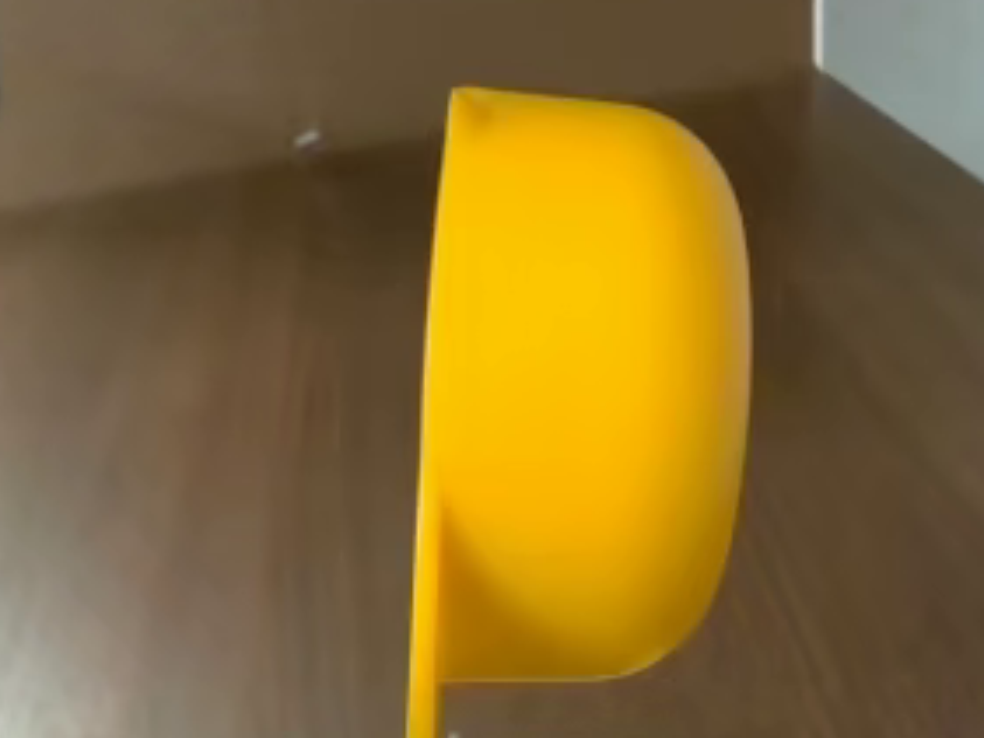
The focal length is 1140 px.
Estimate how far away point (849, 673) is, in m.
0.373
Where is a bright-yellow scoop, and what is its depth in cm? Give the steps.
Pixel: (586, 274)
Edge pixels: (421, 441), (739, 458)
Size in pixels = √((739 - 421)² + (458 - 441)²) = 318 px
Actual size ≈ 2.9 cm
Distance = focal length · actual size / size in pixels = 1140 · 2.9 / 318 = 10.4 cm
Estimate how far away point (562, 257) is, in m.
0.103
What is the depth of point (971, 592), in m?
0.396
